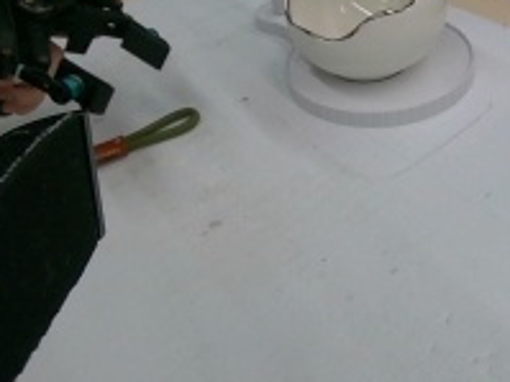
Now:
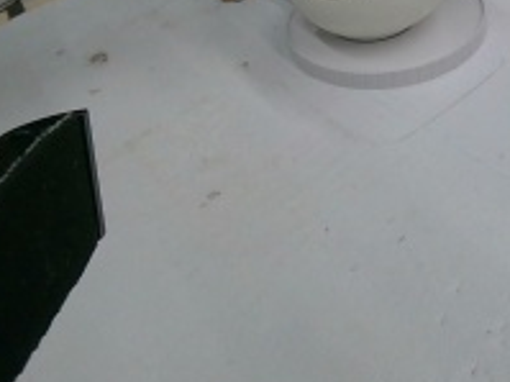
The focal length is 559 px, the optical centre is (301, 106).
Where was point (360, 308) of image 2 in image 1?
[355, 336]
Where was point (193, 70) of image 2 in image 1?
[194, 103]
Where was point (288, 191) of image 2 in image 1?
[286, 222]
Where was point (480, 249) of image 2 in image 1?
[468, 282]
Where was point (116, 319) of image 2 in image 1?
[119, 342]
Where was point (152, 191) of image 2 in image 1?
[155, 218]
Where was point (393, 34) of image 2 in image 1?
[388, 76]
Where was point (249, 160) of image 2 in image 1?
[249, 191]
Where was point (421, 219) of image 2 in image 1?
[413, 252]
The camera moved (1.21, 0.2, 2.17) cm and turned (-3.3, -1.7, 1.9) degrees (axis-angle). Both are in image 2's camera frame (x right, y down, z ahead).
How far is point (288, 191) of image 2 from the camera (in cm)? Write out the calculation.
Same point in image 1: (286, 222)
Lens distortion: small
Corrected for the turn = (286, 222) rotated by (3.3, 1.7, -1.9) degrees = (306, 189)
Parallax in x = 306 − 288 = 18 px
Pixels from centre = 306 − 301 = 5 px
Depth = (focal length × move right − pixels from centre × move ahead) / parallax = (559 × 1.21 − 5 × 2.17) / 18 = (676.39 − 10.85) / 18 = 665.54 / 18 = 37.0 cm
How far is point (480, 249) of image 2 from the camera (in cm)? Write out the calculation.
Same point in image 1: (468, 282)
Lens distortion: small
Corrected for the turn = (468, 282) rotated by (3.3, 1.7, -1.9) degrees = (489, 243)
Parallax in x = 489 − 480 = 9 px, too small to triangulate
Depth by eye ≈ 30.2 cm
